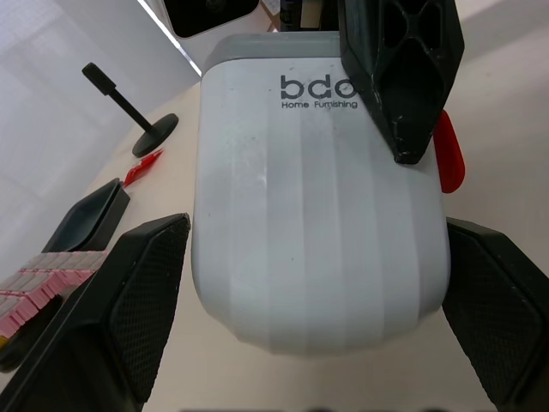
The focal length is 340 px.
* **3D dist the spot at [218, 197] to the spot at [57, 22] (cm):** 96.3
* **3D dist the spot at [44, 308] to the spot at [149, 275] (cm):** 36.3
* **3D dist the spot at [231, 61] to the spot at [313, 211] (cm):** 5.0
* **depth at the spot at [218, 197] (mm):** 78
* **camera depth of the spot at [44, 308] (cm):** 34.5
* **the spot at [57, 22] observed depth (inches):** 30.4
